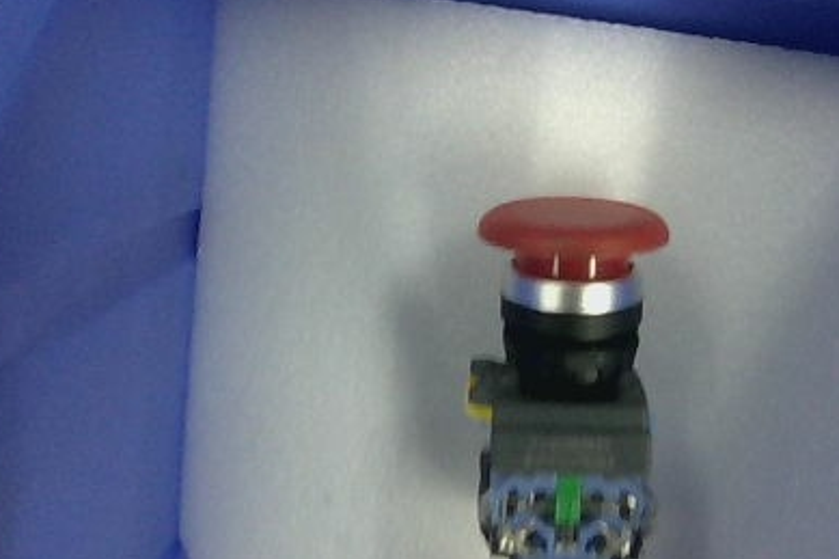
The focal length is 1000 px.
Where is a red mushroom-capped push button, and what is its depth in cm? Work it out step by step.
Position in the image: (564, 238)
Edges: (484, 238), (667, 238)
Span in the image = 667 - 484 = 183 px
Physical span ≈ 3.8 cm
Distance from the camera = focal length * physical span / span in the image = 1000 * 3.8 / 183 = 20.8 cm
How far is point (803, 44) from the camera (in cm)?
22.1
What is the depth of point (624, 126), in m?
0.224
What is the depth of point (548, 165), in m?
0.225
